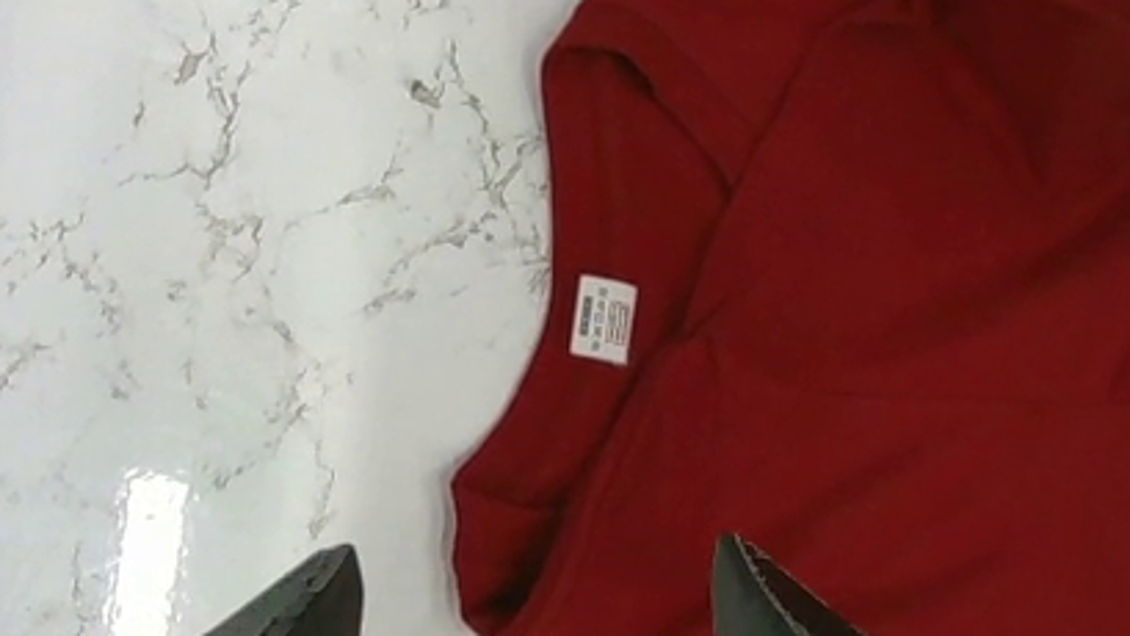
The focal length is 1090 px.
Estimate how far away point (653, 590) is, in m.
0.340
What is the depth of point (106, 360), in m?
0.319
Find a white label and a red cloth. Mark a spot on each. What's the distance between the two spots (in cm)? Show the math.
White label: at (603, 302), depth: about 34.7 cm
Red cloth: at (1034, 380), depth: about 37.3 cm
Offset across the image: about 15.3 cm
Depth offset = 37.3 - 34.7 = 2.6 cm
Total distance = sqrt(offset across the image^2 + depth offset^2) = sqrt(15.3^2 + 2.6^2) = 15.5 cm
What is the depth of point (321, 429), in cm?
33.0
